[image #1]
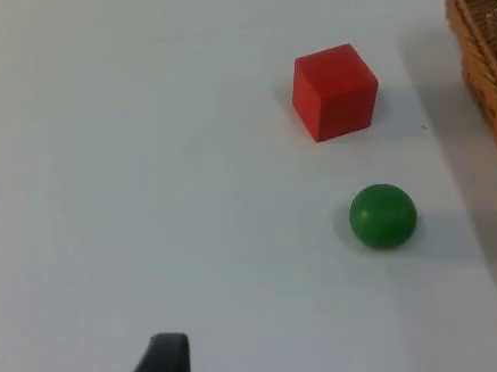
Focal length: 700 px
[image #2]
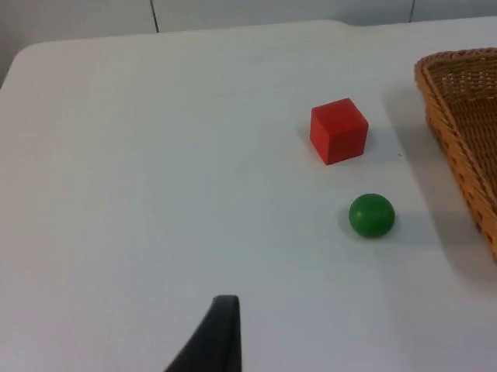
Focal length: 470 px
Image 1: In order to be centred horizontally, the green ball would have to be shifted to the left.
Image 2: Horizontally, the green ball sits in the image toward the right.
